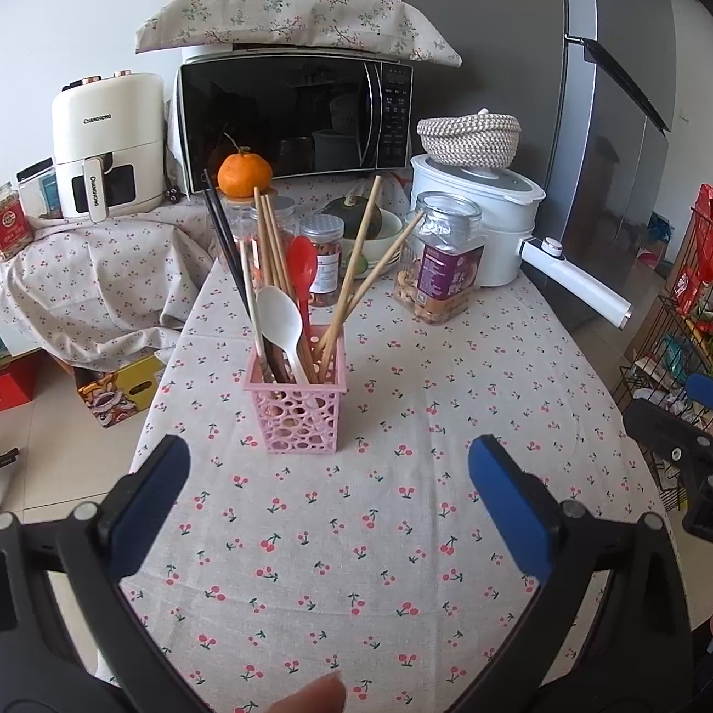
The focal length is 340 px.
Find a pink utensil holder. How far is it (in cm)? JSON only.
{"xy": [298, 417], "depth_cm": 27.0}
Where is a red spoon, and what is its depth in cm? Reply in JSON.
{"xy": [301, 258], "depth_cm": 27.8}
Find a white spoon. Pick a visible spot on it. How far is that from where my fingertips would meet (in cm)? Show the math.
Where the fingertips would meet: pixel (327, 432), depth ≈ 13.1 cm
White spoon: pixel (279, 315), depth ≈ 27.2 cm
Forward = object depth − fingertip depth = 27.2 − 13.1 = 14.1 cm
Right of the fingertips ≈ -3.8 cm
Down from the fingertips ≈ -5.8 cm
Distance = √(forward² + right² + down²) = √(14.1² + (-3.8)² + (-5.8)²) = 15.7 cm
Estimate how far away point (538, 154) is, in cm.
49.7
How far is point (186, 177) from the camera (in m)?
0.506
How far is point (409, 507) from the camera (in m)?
0.267
